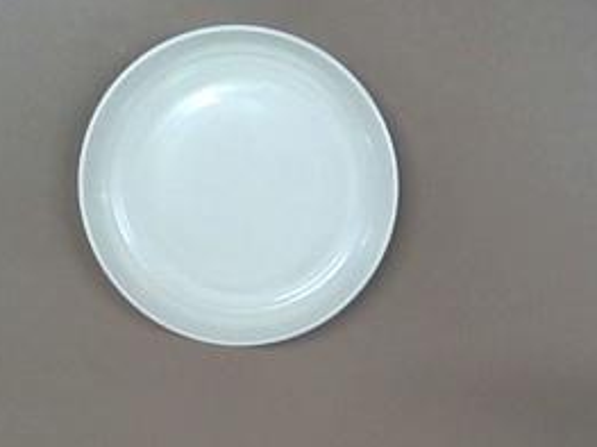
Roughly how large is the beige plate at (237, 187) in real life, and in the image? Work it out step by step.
Actual size ≈ 20.1 cm
Edges: (238, 26), (238, 346)
Size in pixels = 346 - 26 = 320 px
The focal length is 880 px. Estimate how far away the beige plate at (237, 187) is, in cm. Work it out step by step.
Depth = focal length × actual size / size in pixels = 880 × 20.1 / 320 = 55.3 cm
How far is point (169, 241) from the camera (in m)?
0.574
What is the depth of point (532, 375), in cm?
60.4
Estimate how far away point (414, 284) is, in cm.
58.9
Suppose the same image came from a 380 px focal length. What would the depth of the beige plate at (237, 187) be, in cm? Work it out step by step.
Depth = focal length × actual size / size in pixels = 380 × 20.1 / 320 = 23.9 cm
